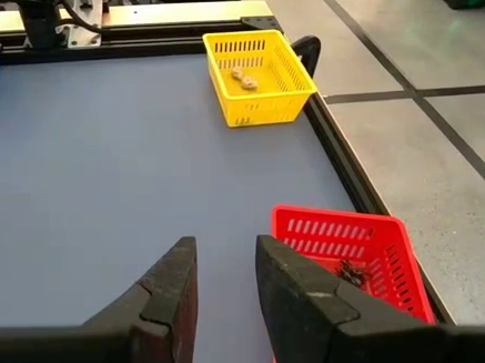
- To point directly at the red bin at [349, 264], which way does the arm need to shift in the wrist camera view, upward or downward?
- Move down in the image.
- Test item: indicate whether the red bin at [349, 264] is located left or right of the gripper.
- Should be right.
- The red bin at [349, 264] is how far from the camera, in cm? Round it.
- Around 34cm.
